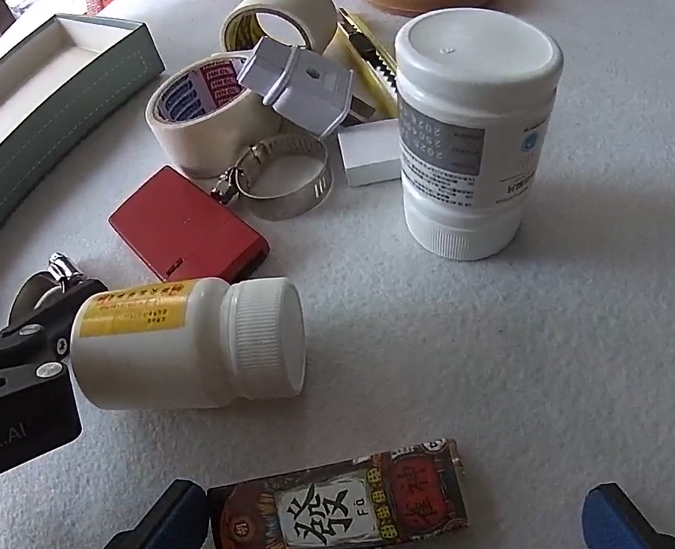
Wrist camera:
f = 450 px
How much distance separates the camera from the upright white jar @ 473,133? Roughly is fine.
9 centimeters.
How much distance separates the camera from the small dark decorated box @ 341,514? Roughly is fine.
10 centimeters.
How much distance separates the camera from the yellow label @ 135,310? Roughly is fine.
11 centimeters.
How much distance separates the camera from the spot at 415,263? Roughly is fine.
14 centimeters.
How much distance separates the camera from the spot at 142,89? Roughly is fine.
24 centimeters.
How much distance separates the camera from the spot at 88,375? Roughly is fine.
11 centimeters.
